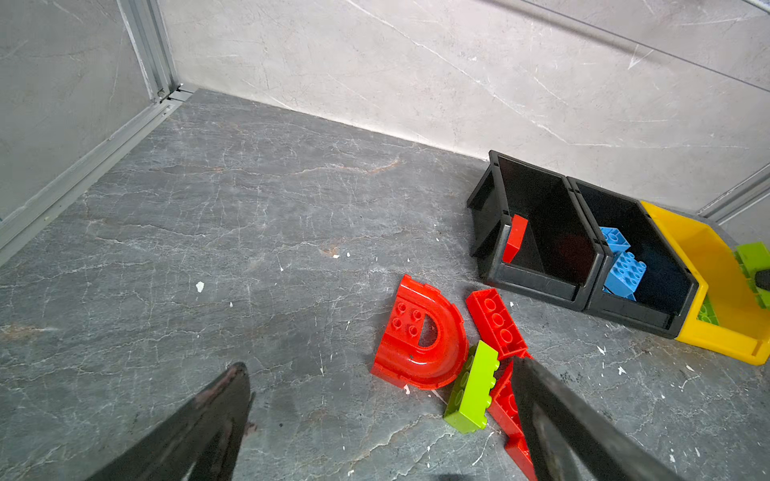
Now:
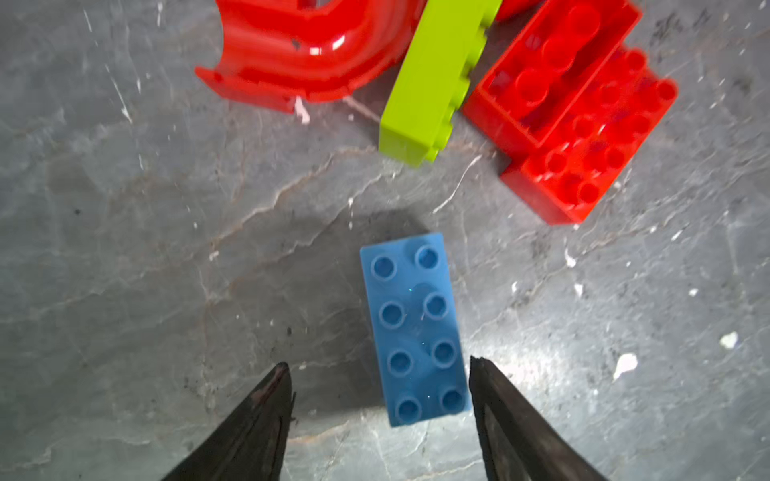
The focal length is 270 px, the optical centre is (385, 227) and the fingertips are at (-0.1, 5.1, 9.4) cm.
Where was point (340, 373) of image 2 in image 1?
out of view
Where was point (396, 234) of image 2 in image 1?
[453, 476]
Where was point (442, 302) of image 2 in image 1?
out of view
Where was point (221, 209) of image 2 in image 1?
[359, 440]
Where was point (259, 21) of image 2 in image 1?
[396, 344]
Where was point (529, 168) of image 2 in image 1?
[520, 446]
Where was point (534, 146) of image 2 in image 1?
[521, 434]
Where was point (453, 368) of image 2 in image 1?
out of view
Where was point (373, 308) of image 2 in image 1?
out of view
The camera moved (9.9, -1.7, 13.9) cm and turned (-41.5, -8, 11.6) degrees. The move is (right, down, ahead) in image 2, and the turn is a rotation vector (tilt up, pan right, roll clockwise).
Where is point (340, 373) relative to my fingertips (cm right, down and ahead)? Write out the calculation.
Match in image 1: out of view, so can't triangulate
Depth ≈ 11.7 cm
Right of the camera ≈ -2.0 cm
Down from the camera ≈ 5.9 cm
Offset = (right, down, depth) - fingertips = (-2.0, 5.9, 11.7) - (-0.1, 5.1, 9.4) = (-1.9, 0.8, 2.3) cm
Is that point where the fingertips would close? no
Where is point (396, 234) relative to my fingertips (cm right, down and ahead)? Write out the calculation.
Match in image 1: (453, 476)
Lens distortion: small
Without the rotation = (453, 476) rotated by (41.5, 8, -11.6) degrees = (493, 221)
Shift in x = 493 - 396 = 97 px
Pixels from centre = 493 - 385 = 108 px
Depth = (focal length × move right - pixels from centre × move ahead) / shift = (270 × 9.9 - 108 × 13.9) / 97 = (2673 - 1501.2) / 97 = 1171.8 / 97 = 12.1 cm
Right of the camera = (x - centre x) × depth / focal length = (396 - 385) × 12.1 / 270 = 0.5 cm
Down from the camera = (y - centre y) × depth / focal length = (234 - 227) × 12.1 / 270 = 0.3 cm
Offset = (right, down, depth) - fingertips = (0.5, 0.3, 12.1) - (-0.1, 5.1, 9.4) = (0.6, -4.8, 2.7) cm
Is that point where the fingertips would close? no
